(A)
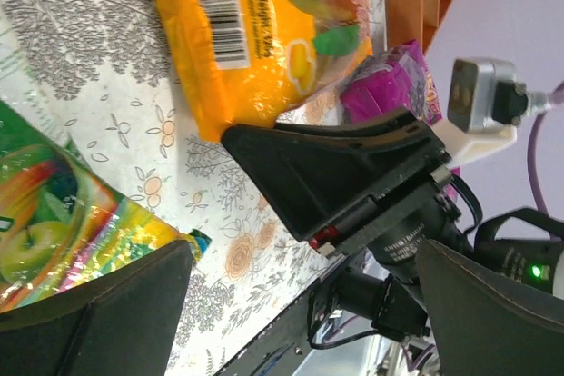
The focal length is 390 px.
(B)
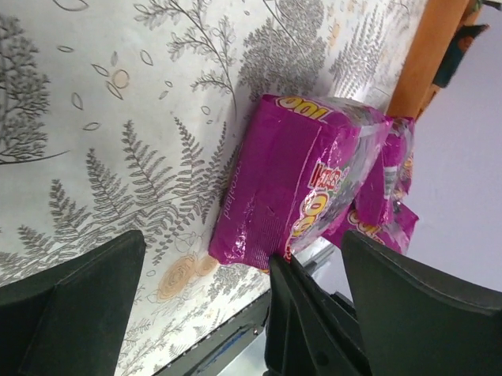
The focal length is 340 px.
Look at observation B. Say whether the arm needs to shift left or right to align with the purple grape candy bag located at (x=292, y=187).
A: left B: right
B
